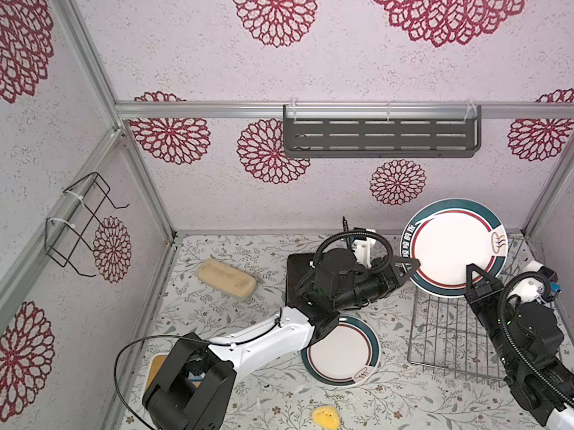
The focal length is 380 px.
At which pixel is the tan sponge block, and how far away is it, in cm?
(217, 275), 107.6 cm
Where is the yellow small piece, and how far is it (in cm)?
(326, 417), 84.1 cm
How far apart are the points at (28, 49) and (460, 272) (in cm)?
89.9
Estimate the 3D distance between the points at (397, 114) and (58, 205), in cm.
78.2
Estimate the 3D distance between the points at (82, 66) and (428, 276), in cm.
87.7
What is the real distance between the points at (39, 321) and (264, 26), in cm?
75.3
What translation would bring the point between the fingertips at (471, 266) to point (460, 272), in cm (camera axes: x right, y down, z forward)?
-2.3, 1.1, -0.6
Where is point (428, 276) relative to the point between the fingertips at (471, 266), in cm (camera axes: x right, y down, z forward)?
-8.0, 1.9, 1.4
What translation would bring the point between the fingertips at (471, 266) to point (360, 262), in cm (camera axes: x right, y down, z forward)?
-21.5, -0.7, 1.0
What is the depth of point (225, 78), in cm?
89.4
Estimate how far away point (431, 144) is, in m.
0.952
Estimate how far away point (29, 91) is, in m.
0.697
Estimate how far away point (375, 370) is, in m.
0.928
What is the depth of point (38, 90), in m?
0.716
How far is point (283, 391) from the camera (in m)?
0.906
